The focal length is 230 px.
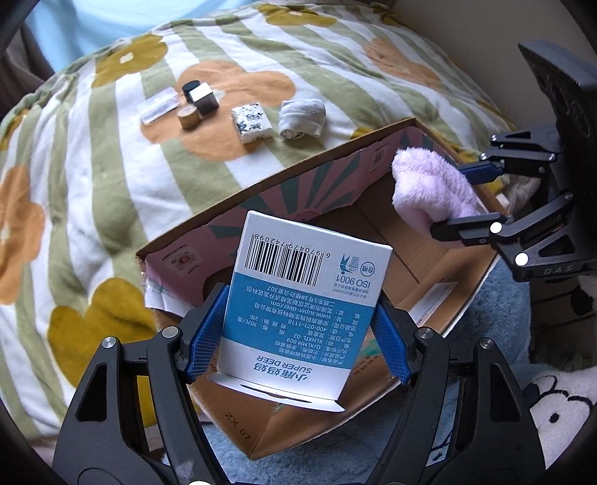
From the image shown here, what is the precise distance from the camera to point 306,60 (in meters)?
0.392

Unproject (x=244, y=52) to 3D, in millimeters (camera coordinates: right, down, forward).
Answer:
(-128, -408, 412)

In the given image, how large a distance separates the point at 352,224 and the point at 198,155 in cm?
22.6

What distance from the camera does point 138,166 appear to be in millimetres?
268

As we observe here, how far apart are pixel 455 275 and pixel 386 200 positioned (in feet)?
0.451

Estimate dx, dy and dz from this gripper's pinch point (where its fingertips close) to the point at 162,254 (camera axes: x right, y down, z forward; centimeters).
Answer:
(-10.9, -1.3, 3.0)

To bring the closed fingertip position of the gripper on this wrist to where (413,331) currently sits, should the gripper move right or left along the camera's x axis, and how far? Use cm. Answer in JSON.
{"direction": "right", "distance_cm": 4.4}

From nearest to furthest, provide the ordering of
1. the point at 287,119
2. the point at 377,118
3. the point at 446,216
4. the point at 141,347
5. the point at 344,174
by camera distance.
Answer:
the point at 141,347, the point at 446,216, the point at 344,174, the point at 287,119, the point at 377,118

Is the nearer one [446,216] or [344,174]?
[446,216]

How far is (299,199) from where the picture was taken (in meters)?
0.216

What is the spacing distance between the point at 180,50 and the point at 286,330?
0.647 metres

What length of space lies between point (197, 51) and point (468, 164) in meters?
0.597

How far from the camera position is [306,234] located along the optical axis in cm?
9.5

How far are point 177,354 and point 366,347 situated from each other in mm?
163

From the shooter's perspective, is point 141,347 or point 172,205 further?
point 172,205

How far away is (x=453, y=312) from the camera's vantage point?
13.0 centimetres

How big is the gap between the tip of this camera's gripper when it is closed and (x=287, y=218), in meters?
0.110

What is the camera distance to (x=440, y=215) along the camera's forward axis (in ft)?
0.420

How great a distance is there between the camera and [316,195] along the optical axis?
0.226 m

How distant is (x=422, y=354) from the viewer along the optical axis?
0.065 metres

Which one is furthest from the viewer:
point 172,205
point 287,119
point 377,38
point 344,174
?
point 377,38

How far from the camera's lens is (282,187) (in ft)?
0.617

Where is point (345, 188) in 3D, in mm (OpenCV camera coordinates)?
(49, -42, 241)

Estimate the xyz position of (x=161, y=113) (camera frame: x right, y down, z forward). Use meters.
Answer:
(-0.243, -0.202, 0.317)

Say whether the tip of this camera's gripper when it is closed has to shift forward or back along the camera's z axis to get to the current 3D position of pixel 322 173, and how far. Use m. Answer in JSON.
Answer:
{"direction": "forward", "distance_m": 0.071}

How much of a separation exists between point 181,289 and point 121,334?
0.418ft

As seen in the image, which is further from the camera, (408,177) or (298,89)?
(298,89)
